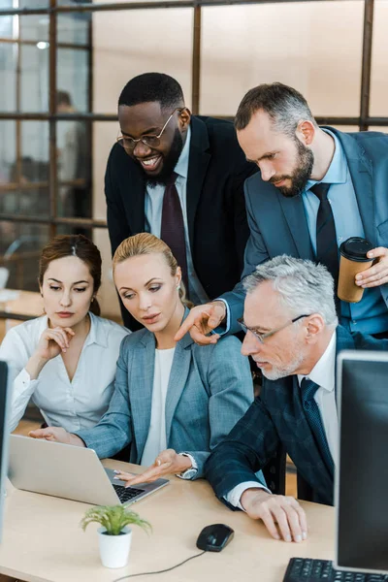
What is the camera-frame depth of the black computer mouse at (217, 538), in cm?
228.4
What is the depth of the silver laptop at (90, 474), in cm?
246.9
